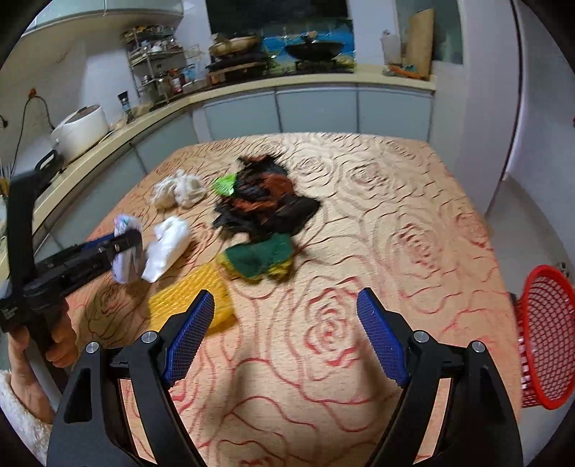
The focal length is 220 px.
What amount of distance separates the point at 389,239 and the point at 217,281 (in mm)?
178

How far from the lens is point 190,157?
1.582 ft

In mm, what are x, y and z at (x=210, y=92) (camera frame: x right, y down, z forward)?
(-360, -688, 851)

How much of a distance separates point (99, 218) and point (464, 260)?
82.2 centimetres

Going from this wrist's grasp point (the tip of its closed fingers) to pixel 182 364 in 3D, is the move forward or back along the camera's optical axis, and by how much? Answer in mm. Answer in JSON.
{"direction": "back", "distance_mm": 57}

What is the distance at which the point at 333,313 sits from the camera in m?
0.17

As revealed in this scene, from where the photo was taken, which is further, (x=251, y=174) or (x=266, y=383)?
(x=251, y=174)

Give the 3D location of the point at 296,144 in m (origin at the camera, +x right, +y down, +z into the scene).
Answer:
(0.022, -0.187, 0.425)

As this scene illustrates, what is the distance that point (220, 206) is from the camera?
0.610 ft

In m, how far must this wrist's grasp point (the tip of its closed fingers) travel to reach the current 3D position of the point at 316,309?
0.06

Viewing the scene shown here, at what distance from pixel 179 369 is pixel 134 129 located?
2.701 ft

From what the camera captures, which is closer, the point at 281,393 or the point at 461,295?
the point at 281,393

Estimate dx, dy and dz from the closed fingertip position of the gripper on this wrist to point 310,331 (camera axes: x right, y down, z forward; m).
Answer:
(0.019, 0.039, 0.035)

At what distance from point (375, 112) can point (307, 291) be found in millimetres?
976

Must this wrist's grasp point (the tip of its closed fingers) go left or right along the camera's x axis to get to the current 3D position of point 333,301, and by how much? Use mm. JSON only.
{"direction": "right", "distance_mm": 39}

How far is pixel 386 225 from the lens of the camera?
9.22 inches

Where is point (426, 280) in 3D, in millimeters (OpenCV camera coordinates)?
(133, 42, 177)

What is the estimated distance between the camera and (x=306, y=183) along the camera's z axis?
314mm

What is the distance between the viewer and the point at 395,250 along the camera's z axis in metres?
0.21

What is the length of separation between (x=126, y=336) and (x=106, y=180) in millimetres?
585

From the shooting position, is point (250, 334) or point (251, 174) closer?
point (250, 334)

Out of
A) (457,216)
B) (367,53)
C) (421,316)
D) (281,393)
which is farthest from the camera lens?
(367,53)

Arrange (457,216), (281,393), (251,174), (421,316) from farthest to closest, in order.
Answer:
(457,216)
(251,174)
(421,316)
(281,393)

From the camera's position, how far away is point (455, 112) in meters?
0.59

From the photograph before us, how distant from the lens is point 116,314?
7.42 inches

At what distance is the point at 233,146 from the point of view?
0.47 metres

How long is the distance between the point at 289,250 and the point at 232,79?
4.090 ft
